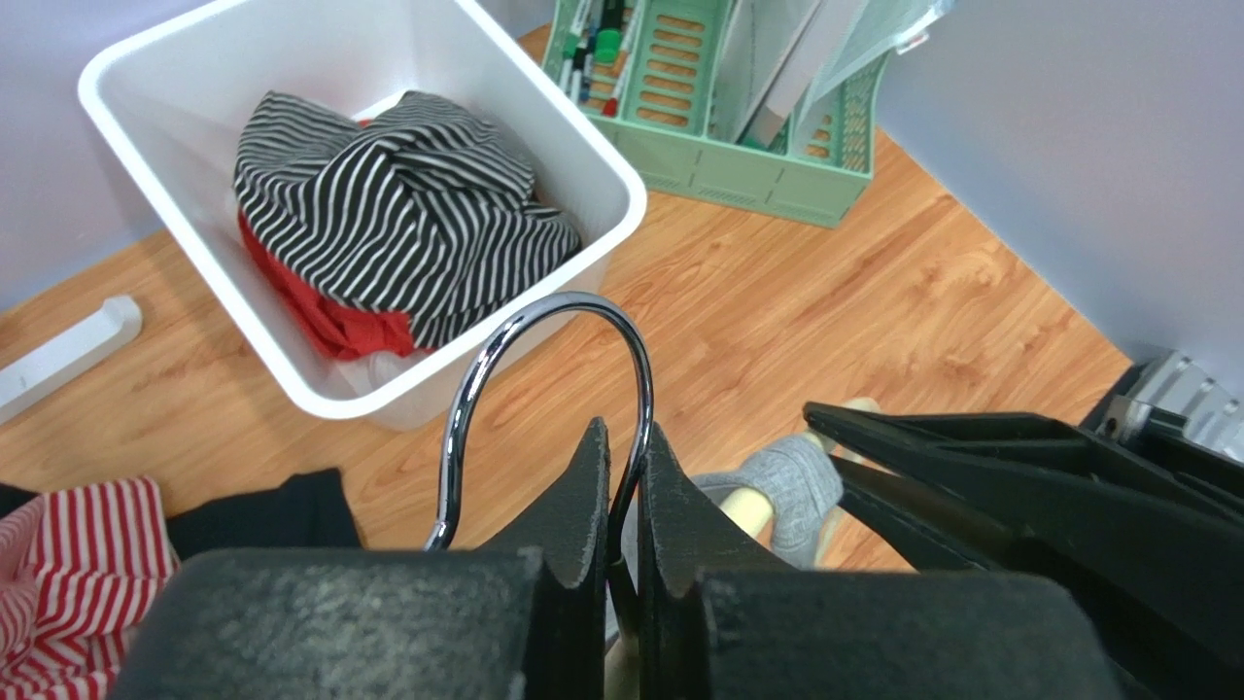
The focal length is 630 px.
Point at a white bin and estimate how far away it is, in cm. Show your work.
Pixel: (175, 86)
Edge pixels: (205, 280), (520, 49)
Span in pixels = √((520 - 205)² + (280 - 49)²) = 391 px
Physical span ≈ 28.4 cm
Depth = focal length × physical span / span in pixels = 630 × 28.4 / 391 = 45.8 cm
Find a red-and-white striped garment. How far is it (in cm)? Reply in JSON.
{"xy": [88, 560], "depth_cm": 44.1}
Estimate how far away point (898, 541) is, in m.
0.178
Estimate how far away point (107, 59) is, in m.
0.448
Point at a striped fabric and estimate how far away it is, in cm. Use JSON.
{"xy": [391, 207], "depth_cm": 40.2}
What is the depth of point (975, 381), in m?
0.626
